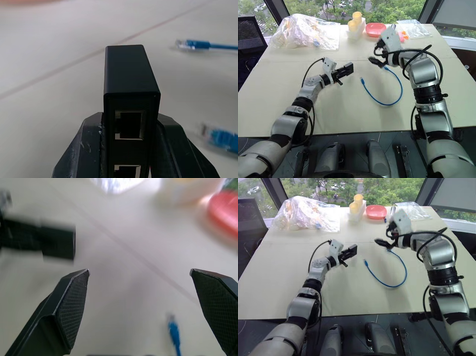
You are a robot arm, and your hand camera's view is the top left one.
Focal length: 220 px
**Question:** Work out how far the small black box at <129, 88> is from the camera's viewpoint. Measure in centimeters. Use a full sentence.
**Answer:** From where the picture was taken, the small black box at <129, 88> is about 7.7 centimeters away.

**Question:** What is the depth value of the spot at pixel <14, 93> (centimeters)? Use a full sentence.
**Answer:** From the viewpoint of this photo, the spot at pixel <14, 93> is 18.3 centimeters away.

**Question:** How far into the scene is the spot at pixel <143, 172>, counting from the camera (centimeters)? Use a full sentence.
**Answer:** The camera is separated from the spot at pixel <143, 172> by 9.2 centimeters.

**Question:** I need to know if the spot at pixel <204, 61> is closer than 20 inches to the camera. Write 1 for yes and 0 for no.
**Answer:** 1

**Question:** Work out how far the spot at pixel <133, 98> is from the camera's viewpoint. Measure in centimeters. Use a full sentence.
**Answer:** Measured from the camera, the spot at pixel <133, 98> is 7.6 centimeters away.

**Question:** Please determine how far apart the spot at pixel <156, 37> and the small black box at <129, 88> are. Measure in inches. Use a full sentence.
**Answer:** The distance from the spot at pixel <156, 37> to the small black box at <129, 88> is 9.7 inches.

